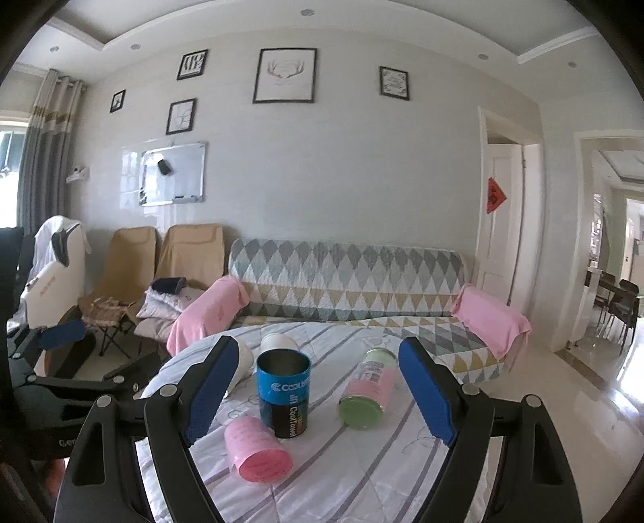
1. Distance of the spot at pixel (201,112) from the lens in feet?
Approx. 4.5 ft.
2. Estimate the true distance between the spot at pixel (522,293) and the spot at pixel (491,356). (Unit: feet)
Approx. 5.2 ft.
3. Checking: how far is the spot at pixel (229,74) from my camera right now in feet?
Approx. 4.3 ft.
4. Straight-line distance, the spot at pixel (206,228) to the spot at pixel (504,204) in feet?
Approx. 9.5 ft.
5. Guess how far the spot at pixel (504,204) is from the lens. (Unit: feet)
Approx. 6.8 ft.
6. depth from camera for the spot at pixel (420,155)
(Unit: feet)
Approx. 5.0 ft.
